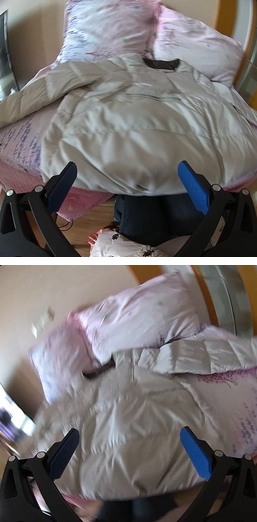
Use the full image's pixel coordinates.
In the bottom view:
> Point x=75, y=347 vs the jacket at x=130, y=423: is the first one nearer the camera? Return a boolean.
false
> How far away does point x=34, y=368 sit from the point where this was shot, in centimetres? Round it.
64cm
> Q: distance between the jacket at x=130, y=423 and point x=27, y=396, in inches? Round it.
45in
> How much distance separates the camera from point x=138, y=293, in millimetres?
343mm
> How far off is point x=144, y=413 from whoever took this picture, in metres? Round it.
0.21m
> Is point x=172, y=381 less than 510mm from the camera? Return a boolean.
true
